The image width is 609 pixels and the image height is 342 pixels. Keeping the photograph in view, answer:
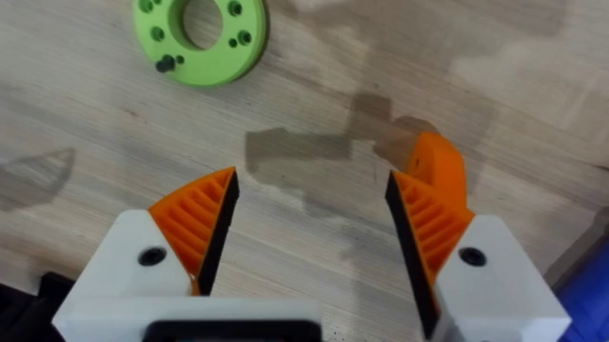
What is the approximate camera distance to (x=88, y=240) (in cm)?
33.5

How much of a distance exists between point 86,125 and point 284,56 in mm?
178

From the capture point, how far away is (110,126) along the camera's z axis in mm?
291

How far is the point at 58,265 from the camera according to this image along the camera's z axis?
1.142ft

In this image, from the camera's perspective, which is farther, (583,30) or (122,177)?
(122,177)

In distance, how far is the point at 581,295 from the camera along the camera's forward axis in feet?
0.931

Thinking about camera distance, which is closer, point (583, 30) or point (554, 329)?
point (554, 329)

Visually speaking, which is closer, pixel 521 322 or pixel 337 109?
pixel 521 322

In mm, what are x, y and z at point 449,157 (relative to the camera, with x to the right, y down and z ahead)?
(93, -6, 229)

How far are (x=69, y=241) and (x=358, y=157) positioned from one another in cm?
28.8

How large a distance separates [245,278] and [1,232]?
24.2 cm

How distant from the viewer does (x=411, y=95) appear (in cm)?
26.5

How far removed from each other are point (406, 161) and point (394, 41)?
0.311 feet

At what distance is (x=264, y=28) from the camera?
24.5 centimetres

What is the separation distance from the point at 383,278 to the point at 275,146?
162mm

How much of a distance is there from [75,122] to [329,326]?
0.301 meters

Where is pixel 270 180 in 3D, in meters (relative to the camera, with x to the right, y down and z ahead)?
(-0.033, 0.013, 0.299)

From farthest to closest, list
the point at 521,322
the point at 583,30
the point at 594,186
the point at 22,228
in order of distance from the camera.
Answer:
the point at 22,228 > the point at 594,186 > the point at 583,30 > the point at 521,322

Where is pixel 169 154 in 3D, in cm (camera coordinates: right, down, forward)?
(-11.8, -1.0, 29.6)

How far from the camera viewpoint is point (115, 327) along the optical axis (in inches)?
3.94

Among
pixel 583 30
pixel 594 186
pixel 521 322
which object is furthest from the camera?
pixel 594 186

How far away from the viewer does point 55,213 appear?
0.326m

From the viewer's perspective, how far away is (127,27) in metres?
0.261
